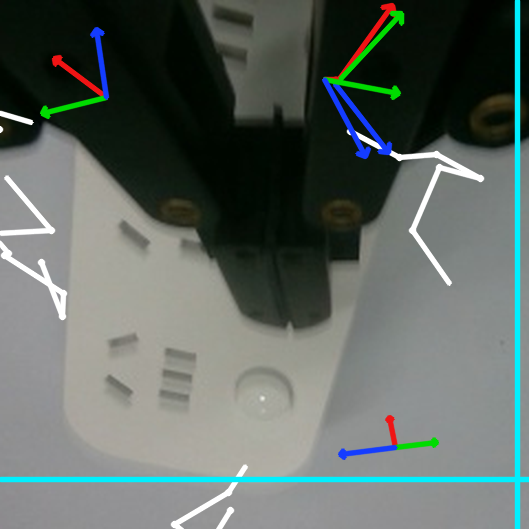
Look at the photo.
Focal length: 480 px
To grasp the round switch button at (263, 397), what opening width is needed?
0.014 m.
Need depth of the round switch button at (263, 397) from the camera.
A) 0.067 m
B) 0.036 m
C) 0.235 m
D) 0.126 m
D) 0.126 m
